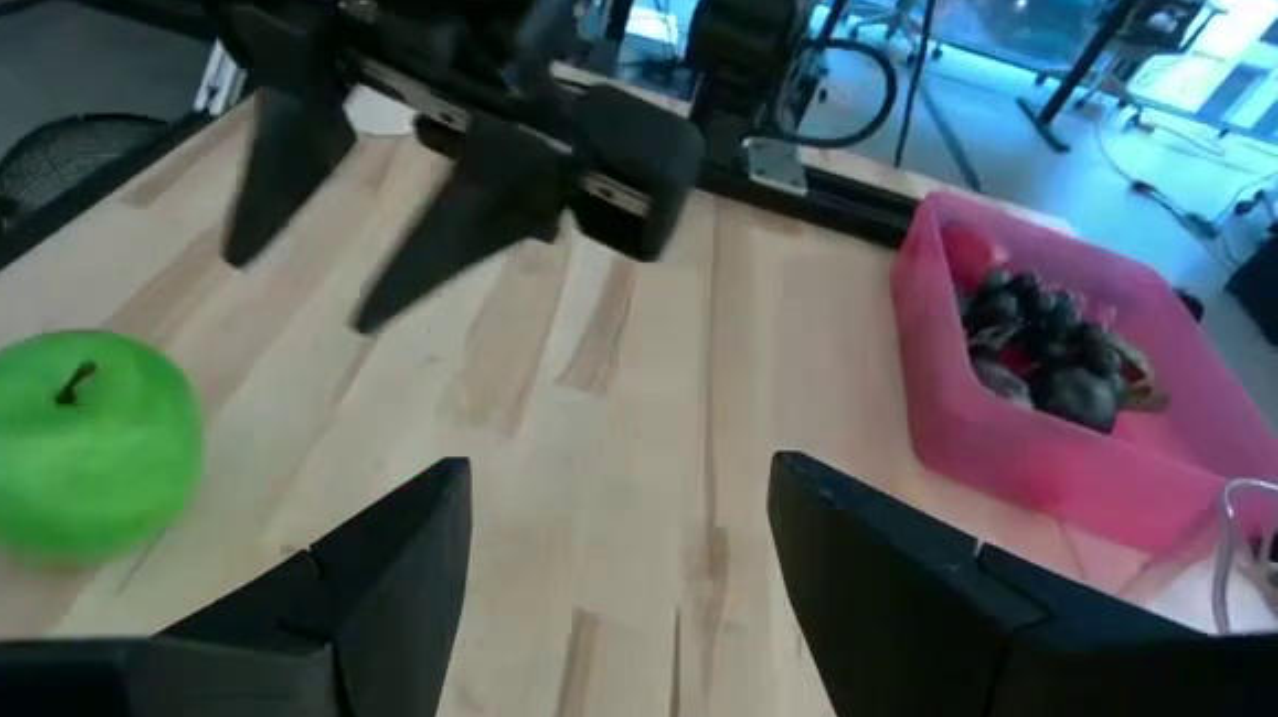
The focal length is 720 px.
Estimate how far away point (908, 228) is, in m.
0.605
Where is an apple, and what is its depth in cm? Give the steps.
Position in the image: (69, 422)
Opposite edges: (67, 332), (67, 563)
Span in the image = 563 - 332 = 231 px
Real span ≈ 7.9 cm
Distance from the camera = focal length · real span / span in the image = 720 · 7.9 / 231 = 24.6 cm
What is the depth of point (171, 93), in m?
2.255
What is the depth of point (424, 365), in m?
0.383
